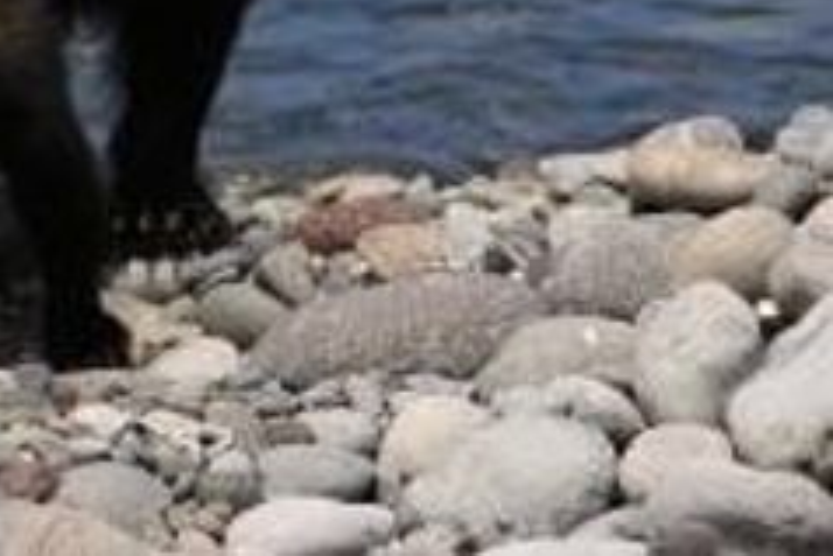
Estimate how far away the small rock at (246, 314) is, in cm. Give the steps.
Opposite edges: (206, 290), (262, 338)
Physical span: about 12.7 cm
Span in the image = sqrt((262 - 206)^2 + (338 - 290)^2) = 74 px
Focal length: about 10690 px
Distance = focal length * physical span / span in the image = 10690 * 12.7 / 74 = 1834.6 cm
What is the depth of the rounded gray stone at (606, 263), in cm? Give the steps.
Opposite edges: (543, 275), (672, 275)
Physical span: about 21.1 cm
Span in the image = 672 - 543 = 129 px
Distance = focal length * physical span / span in the image = 10690 * 21.1 / 129 = 1748.5 cm
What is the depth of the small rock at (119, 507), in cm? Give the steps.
Opposite edges: (61, 476), (166, 522)
Physical span: about 16.9 cm
Span in the image = sqrt((166 - 61)^2 + (522 - 476)^2) = 115 px
Distance = focal length * physical span / span in the image = 10690 * 16.9 / 115 = 1571.0 cm
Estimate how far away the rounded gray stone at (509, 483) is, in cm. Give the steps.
Opposite edges: (404, 493), (615, 484)
Physical span: about 30.5 cm
Span in the image = sqrt((615 - 404)^2 + (493 - 484)^2) = 211 px
Distance = focal length * physical span / span in the image = 10690 * 30.5 / 211 = 1545.2 cm
